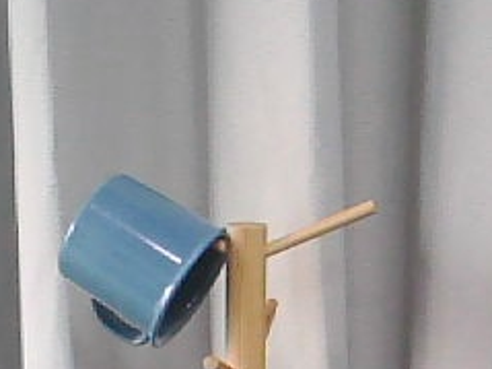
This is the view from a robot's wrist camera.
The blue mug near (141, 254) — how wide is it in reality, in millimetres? 82 mm.
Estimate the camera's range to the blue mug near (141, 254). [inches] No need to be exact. 21 in.
